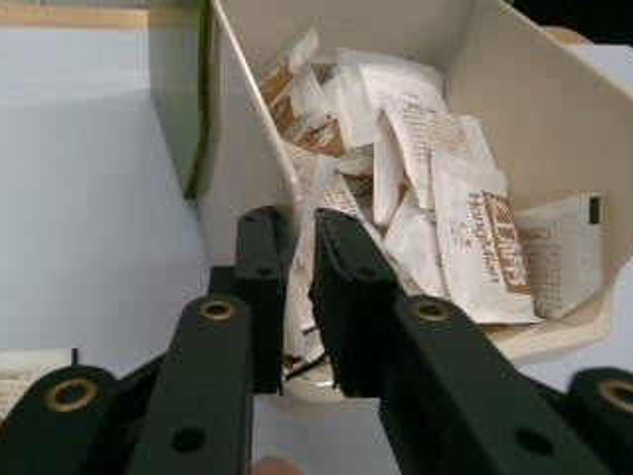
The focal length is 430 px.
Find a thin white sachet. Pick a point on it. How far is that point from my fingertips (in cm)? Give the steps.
Where the fingertips would meet: pixel (289, 266), depth ≈ 11.4 cm
Thin white sachet: pixel (556, 224), depth ≈ 16.4 cm
Forward = object depth - fingertip depth = 16.4 - 11.4 = 5.0 cm
Right of the fingertips ≈ 10.7 cm
Down from the fingertips ≈ -1.3 cm
Straight-line distance = √(forward² + right² + down²) = √(5.0² + 10.7² + (-1.3)²) = 11.9 cm
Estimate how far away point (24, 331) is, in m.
0.177
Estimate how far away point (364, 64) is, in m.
0.192
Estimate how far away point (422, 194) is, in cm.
16.0
